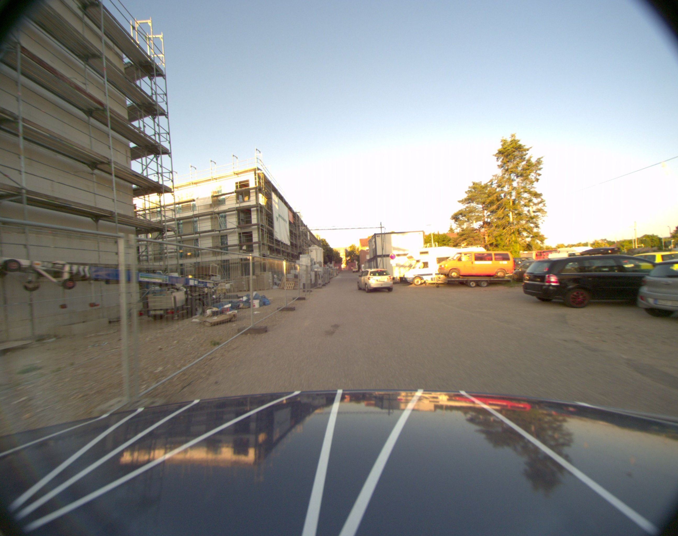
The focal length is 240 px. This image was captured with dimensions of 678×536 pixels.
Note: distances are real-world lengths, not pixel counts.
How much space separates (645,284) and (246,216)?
30.8 meters

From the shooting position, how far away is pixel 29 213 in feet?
24.4

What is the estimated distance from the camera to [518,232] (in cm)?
3491

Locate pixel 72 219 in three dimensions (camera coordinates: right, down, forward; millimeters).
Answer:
(-9767, -1867, 8676)

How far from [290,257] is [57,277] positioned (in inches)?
1455

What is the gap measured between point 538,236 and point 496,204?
9927 millimetres

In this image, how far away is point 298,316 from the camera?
8781 millimetres

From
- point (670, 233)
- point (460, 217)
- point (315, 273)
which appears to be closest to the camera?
point (315, 273)

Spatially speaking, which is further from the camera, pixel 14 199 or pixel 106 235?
pixel 106 235

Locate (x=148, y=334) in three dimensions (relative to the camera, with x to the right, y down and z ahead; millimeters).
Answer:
(-6250, 2087, 7743)

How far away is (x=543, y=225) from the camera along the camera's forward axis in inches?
1352

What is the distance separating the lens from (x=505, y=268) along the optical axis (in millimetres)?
15688

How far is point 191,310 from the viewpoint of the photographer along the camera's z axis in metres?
9.20

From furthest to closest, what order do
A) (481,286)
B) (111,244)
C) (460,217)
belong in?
(460,217)
(481,286)
(111,244)

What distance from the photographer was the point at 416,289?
1723cm

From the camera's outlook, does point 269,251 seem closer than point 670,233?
Yes

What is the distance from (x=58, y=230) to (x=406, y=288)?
720 inches

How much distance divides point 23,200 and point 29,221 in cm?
132

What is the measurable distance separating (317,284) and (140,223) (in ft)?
47.0

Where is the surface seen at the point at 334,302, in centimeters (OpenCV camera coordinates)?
(-31, 164, 1218)

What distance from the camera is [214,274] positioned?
1179 centimetres

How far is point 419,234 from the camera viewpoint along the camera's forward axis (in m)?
29.0

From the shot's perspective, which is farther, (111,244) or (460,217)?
(460,217)
